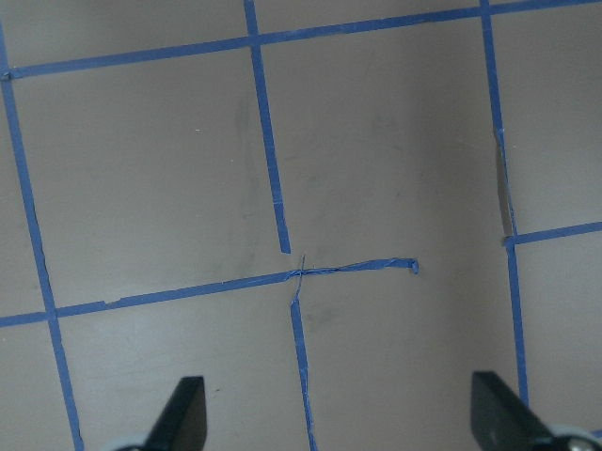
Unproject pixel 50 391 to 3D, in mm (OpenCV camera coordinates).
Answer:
(-262, 171, 451)

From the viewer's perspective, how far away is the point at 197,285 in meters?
0.451

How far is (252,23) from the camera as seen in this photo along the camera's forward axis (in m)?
0.428

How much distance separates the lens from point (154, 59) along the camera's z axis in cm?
42.6

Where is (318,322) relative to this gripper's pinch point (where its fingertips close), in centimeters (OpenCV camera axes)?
(0.5, 4.4, 30.3)

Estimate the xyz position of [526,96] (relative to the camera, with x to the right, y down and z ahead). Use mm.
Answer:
(233, -136, 453)

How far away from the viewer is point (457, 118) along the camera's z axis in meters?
0.451

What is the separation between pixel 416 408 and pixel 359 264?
0.570 ft

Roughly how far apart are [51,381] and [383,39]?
487 millimetres

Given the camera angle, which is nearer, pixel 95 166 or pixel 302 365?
pixel 95 166

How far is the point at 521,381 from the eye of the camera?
48.4cm

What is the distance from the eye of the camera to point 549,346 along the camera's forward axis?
0.482 meters

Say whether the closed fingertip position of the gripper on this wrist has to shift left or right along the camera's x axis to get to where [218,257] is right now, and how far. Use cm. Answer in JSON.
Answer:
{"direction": "left", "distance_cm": 9.8}

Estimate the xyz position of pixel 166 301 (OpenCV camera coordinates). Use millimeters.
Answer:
(-140, 76, 450)

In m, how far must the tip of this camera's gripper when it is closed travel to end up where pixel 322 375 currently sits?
0.325

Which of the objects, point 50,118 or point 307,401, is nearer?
point 50,118

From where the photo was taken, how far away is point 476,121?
0.452m

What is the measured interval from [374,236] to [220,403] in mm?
242

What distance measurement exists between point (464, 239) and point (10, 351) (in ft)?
1.590

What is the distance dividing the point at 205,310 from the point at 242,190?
0.131m

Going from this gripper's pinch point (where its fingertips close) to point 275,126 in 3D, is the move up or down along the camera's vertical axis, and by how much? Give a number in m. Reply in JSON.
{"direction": "up", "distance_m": 0.159}

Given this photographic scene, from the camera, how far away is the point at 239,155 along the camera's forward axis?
1.444ft

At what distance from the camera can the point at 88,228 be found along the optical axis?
0.438 meters

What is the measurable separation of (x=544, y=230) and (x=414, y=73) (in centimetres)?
21.8
